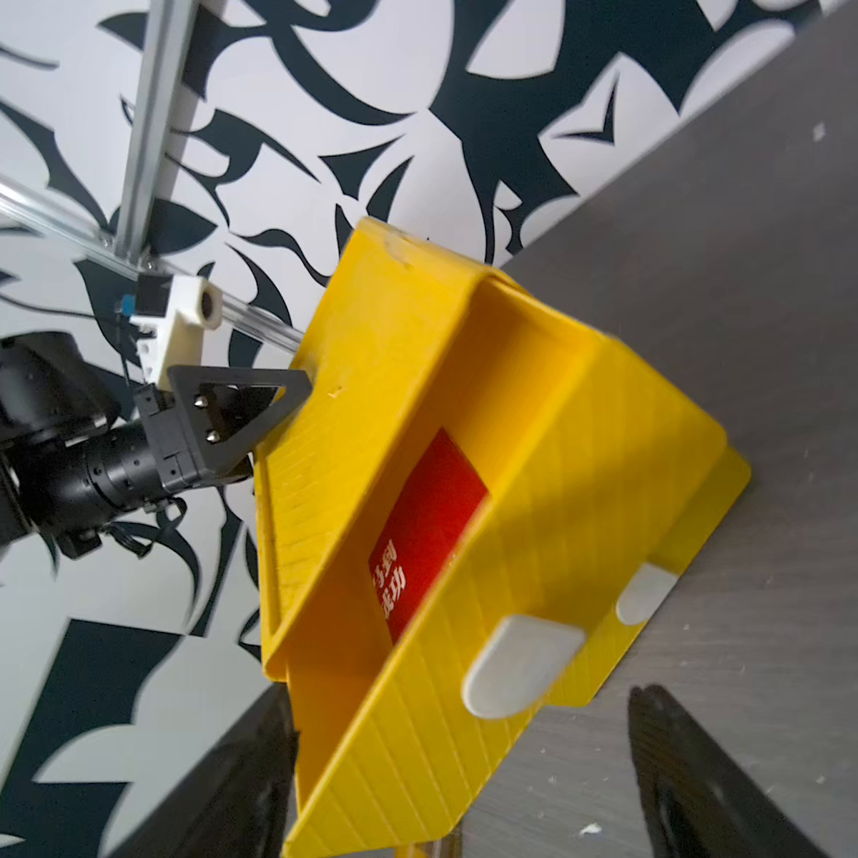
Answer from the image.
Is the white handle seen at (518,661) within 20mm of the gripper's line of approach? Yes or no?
No.
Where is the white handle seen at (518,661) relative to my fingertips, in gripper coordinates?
12mm right, then 36mm down, then 40mm forward.
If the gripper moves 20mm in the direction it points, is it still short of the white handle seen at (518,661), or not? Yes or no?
Yes.
